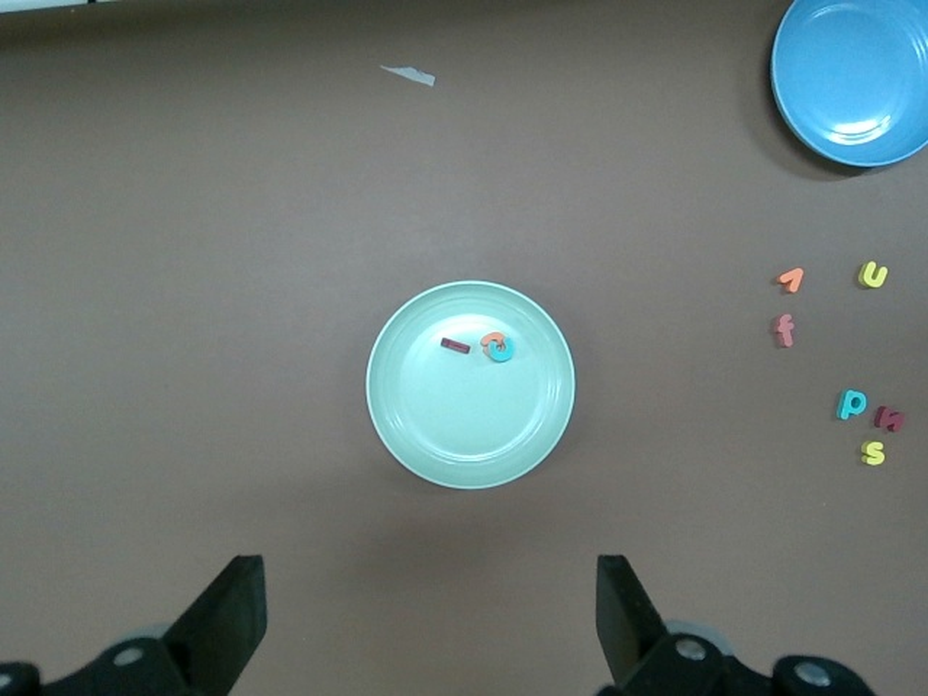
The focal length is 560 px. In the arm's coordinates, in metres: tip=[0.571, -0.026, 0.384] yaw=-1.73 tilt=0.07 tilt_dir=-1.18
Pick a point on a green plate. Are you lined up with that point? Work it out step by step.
Green plate: at (434, 421)
Going straight down, the gripper lands at: (434, 398)
Offset right in the picture ≈ 0.000 m
Offset up in the picture ≈ -0.022 m
Picture right, in the arm's axes = (cos(yaw), sin(yaw)) = (cos(-1.73), sin(-1.73)) = (-0.159, -0.987)
Picture up, in the arm's axes = (-sin(yaw), cos(yaw)) = (0.987, -0.159)
Move = offset right × picture right + offset up × picture up = 0.000 × (-0.159, -0.987) + (-0.022) × (0.987, -0.159) = (-0.022, 0.003) m
New position = tip + move = (0.571, -0.026) + (-0.022, 0.003) = (0.549, -0.023) m
Length of the move = √((-0.022)² + 0.003²) = 0.022 m
Lined up (within 0.02 m)? 0.022 ≥ 0.02, so no
